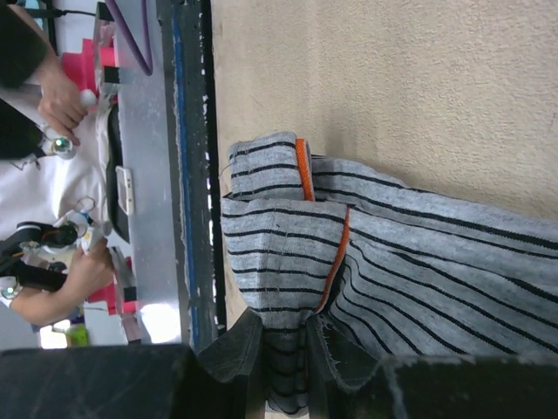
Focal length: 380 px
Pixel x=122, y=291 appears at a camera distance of 0.782 m.
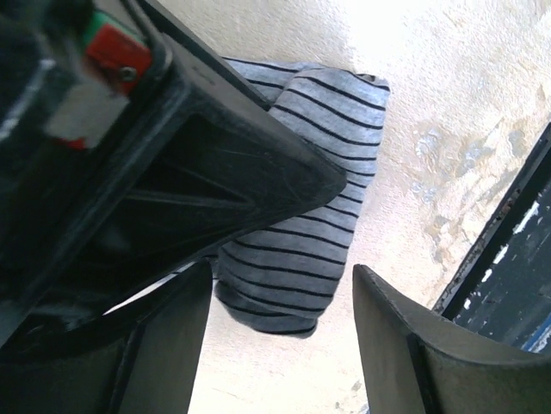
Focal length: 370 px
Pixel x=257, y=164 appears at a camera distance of 0.096 m.
